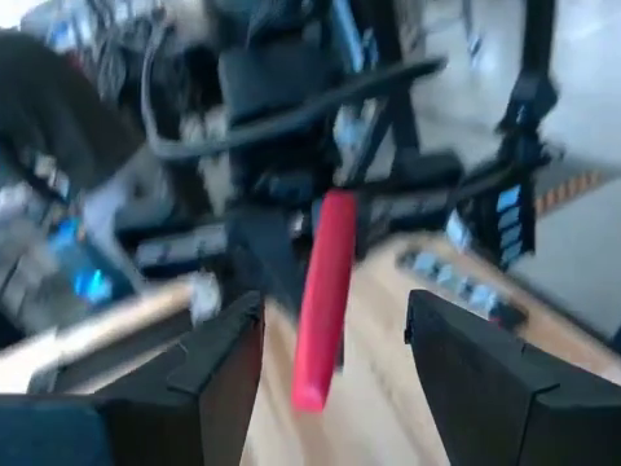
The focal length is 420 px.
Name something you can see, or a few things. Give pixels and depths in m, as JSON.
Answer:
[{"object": "red handle", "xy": [321, 298], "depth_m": 0.134}]

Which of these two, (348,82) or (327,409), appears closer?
(348,82)

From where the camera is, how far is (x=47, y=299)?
2765 millimetres

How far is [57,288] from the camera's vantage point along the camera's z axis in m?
2.85

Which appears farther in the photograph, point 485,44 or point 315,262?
point 485,44

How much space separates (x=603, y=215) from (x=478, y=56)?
2.88m

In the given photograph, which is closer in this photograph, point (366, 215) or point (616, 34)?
point (366, 215)

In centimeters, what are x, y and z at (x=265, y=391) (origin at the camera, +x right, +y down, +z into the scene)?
(-6.0, 21.4, 56.2)

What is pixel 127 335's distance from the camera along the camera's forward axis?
73.9 cm

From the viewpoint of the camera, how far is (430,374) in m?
0.09

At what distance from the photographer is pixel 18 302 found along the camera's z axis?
2.81m

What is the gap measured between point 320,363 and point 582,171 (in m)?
2.42

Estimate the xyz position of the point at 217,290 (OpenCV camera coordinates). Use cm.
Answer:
(-16.7, 10.4, 75.4)

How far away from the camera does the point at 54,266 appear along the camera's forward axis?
3074 mm

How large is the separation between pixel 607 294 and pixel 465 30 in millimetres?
3929

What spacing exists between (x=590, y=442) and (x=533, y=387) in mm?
11

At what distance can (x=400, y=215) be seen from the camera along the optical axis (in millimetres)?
230

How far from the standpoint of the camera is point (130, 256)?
0.22 m
